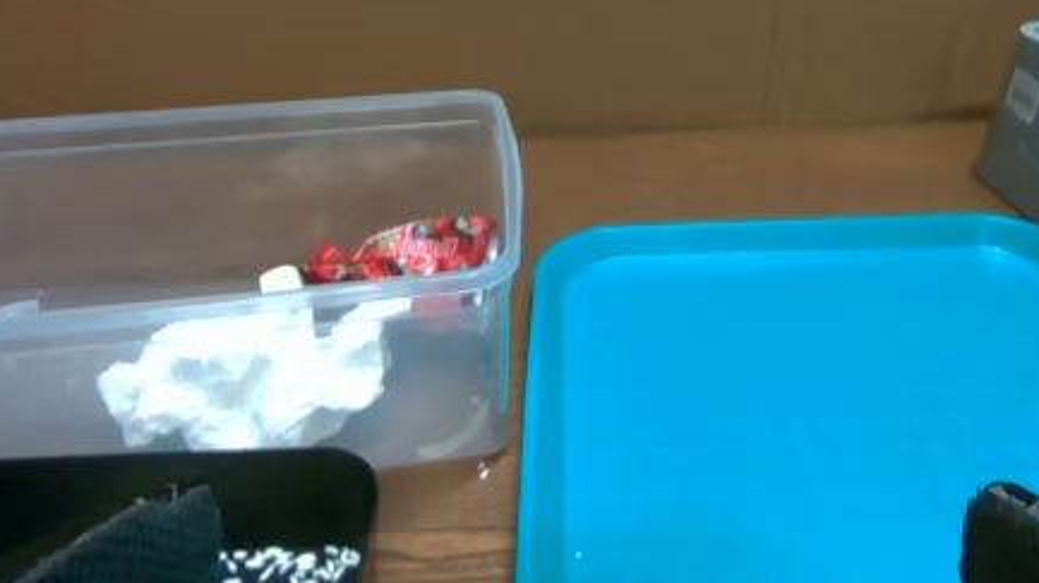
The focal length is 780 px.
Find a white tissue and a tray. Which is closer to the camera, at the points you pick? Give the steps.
White tissue: pixel (238, 380), depth ≈ 27.9 cm
Tray: pixel (802, 375), depth ≈ 36.5 cm
Depths: 27.9 < 36.5
Closer to the camera: white tissue
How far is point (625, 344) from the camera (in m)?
0.390
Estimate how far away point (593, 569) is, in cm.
27.9
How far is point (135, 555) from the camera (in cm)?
7.8
